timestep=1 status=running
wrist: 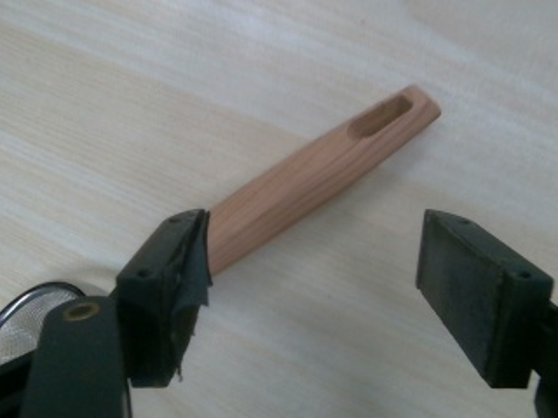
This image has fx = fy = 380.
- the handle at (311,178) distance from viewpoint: 5.1 inches
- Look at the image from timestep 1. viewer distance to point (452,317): 3.4 inches
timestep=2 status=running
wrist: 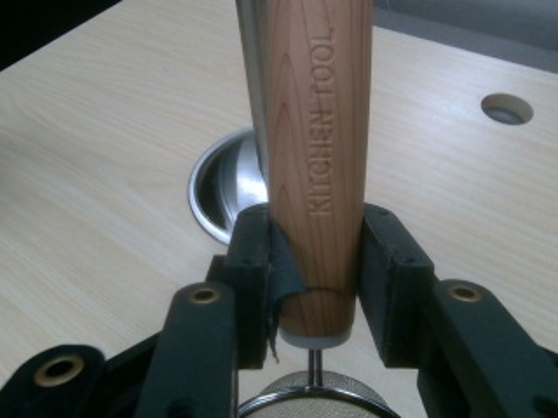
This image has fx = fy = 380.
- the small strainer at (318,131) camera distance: 3.3 inches
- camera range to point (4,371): 10.2 inches
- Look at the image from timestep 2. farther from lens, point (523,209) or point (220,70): point (220,70)
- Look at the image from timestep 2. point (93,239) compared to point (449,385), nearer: point (449,385)
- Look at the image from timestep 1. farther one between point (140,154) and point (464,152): point (140,154)
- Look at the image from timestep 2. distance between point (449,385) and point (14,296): 12.9 inches
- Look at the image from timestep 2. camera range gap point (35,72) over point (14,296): 6.9 inches
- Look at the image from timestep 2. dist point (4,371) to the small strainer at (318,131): 11.6 inches
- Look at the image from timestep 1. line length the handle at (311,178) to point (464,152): 2.2 inches
